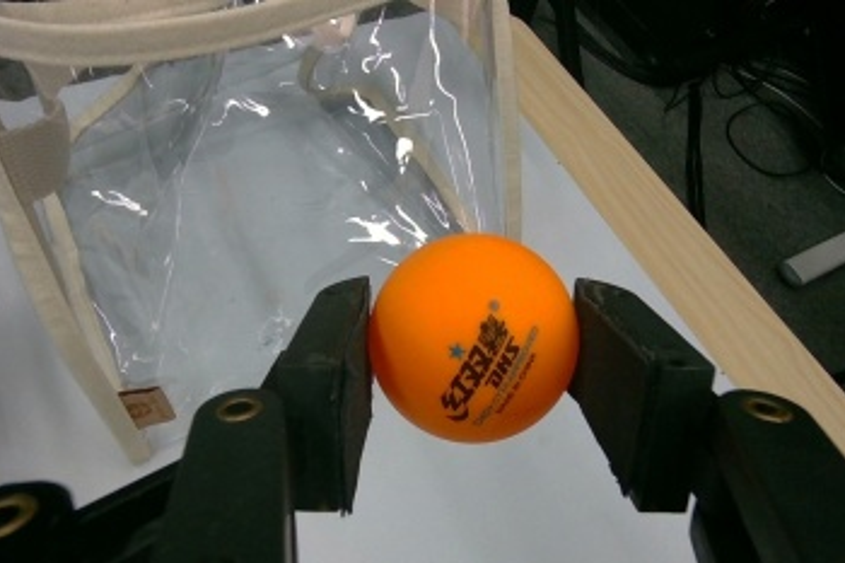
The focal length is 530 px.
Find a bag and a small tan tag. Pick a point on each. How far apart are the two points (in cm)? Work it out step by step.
Bag: pixel (235, 148), depth ≈ 38.2 cm
Small tan tag: pixel (146, 404), depth ≈ 24.9 cm
Offset across the image ≈ 15.8 cm
Depth offset = 38.2 − 24.9 = 13.3 cm
Total distance = √(offset across the image² + depth offset²) = √(15.8² + 13.3²) = 20.7 cm
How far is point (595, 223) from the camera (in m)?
0.405
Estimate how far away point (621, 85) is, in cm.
152.1
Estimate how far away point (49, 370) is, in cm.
29.2
